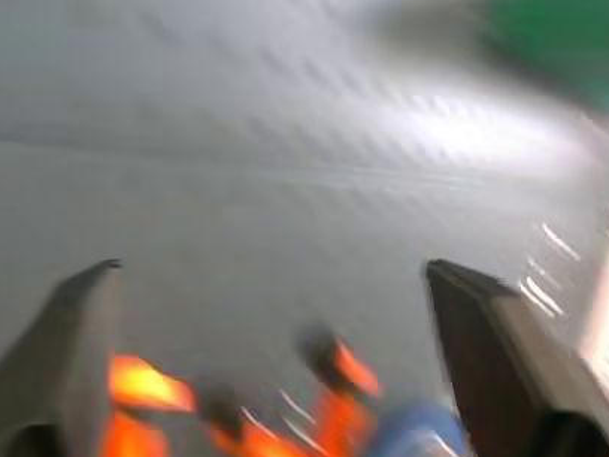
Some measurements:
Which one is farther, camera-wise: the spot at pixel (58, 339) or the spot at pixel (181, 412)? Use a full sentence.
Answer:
Of the spot at pixel (58, 339) and the spot at pixel (181, 412), the more distant from the viewpoint is the spot at pixel (181, 412).
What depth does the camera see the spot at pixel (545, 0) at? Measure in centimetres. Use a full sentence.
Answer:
Along the camera's viewing axis, the spot at pixel (545, 0) is 28.8 centimeters out.
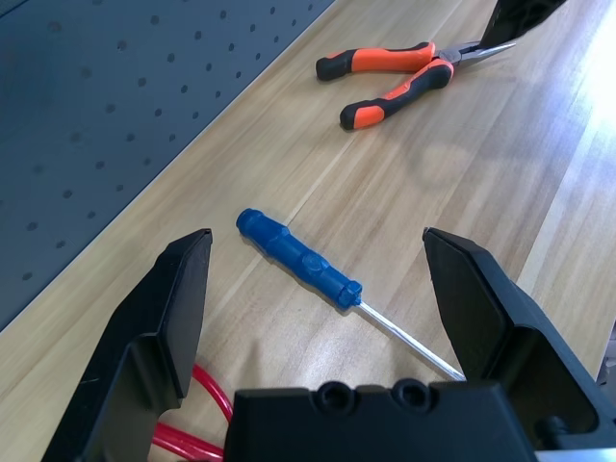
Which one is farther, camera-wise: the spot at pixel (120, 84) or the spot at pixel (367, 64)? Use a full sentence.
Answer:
Of the spot at pixel (120, 84) and the spot at pixel (367, 64), the more distant from the viewpoint is the spot at pixel (367, 64).
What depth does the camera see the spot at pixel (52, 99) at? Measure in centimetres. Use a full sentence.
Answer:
Along the camera's viewing axis, the spot at pixel (52, 99) is 16.1 centimeters out.
